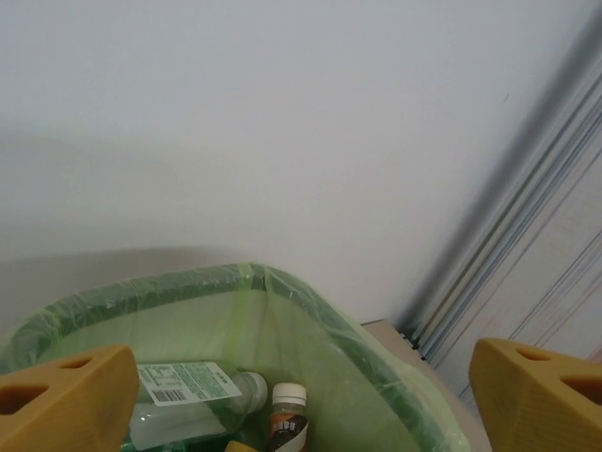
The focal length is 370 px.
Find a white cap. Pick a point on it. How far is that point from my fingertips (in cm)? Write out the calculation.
Where the fingertips would meet: pixel (300, 357), depth ~ 9.4 cm
White cap: pixel (287, 393), depth ~ 34.1 cm
Ahead = object depth - fingertip depth = 34.1 - 9.4 = 24.7 cm
Right of the fingertips ~ -1.0 cm
Down from the fingertips ~ 12.4 cm
Distance = sqrt(ahead**2 + right**2 + down**2) = sqrt(24.7**2 + (-1.0)**2 + 12.4**2) = 27.7 cm
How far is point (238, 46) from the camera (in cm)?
36.0
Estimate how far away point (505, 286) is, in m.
0.72
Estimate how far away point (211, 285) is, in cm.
32.3
